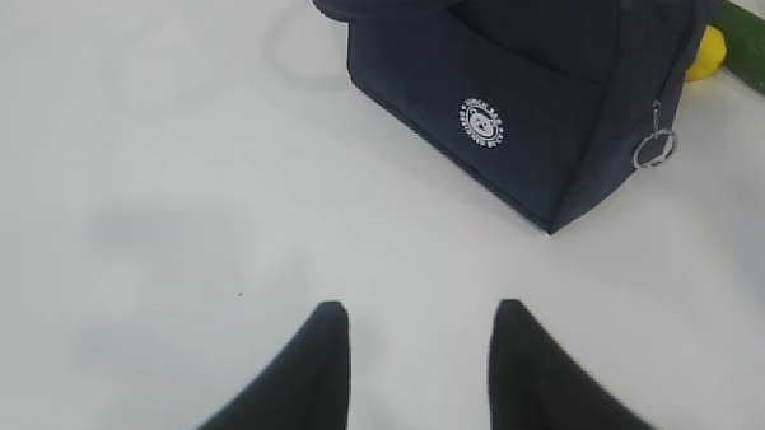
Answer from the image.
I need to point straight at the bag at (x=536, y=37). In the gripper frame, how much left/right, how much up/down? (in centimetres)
Right: 6.1 cm and up: 2.9 cm.
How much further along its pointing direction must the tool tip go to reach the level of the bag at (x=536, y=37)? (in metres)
Approximately 0.225 m.
